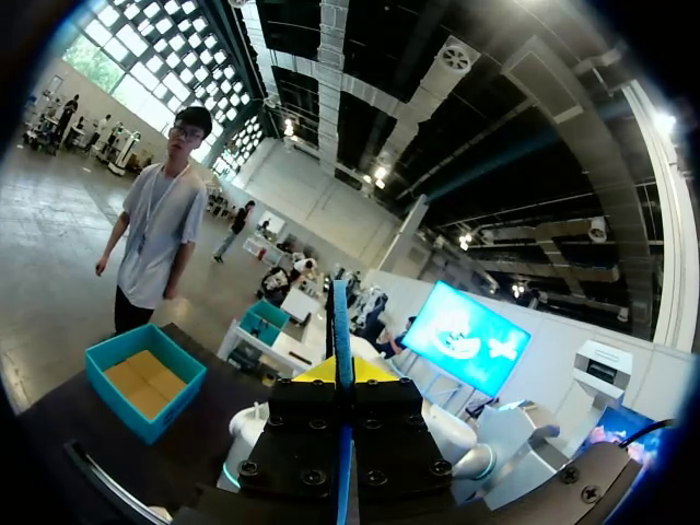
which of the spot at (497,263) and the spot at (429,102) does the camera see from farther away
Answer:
the spot at (497,263)
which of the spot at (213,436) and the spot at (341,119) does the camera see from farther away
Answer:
the spot at (341,119)
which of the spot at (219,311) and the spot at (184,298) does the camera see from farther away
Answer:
the spot at (219,311)
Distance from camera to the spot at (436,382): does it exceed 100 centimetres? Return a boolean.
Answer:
true
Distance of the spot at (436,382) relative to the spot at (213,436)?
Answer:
325 centimetres
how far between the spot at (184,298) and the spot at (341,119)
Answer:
531 centimetres
